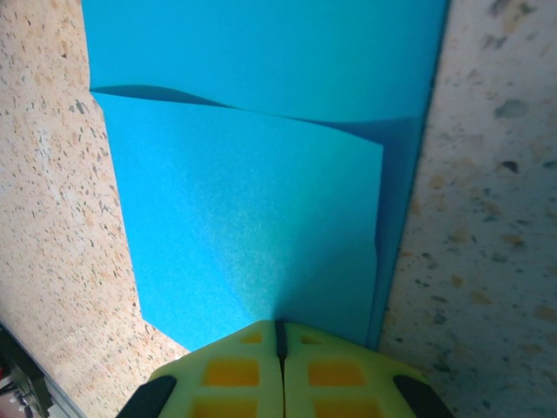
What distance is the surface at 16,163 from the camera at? Roughly 16.7 centimetres.
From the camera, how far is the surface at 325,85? Roughly 6.0 centimetres.
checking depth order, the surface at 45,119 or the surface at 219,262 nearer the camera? The surface at 219,262.
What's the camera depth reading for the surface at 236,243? Roughly 9.0 centimetres.
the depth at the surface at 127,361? Roughly 17.3 centimetres.
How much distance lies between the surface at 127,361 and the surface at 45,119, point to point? Roughly 12.1 centimetres.
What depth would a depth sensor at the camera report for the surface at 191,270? Roughly 10.8 centimetres.
